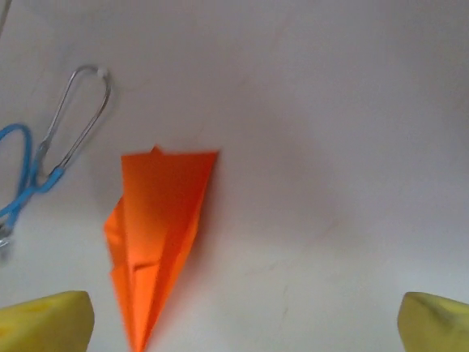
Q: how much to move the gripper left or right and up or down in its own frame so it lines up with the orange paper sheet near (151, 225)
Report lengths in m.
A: left by 0.079 meters; down by 0.072 meters
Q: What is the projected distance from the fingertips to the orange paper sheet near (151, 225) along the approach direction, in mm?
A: 161 millimeters
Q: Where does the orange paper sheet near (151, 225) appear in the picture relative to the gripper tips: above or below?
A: above
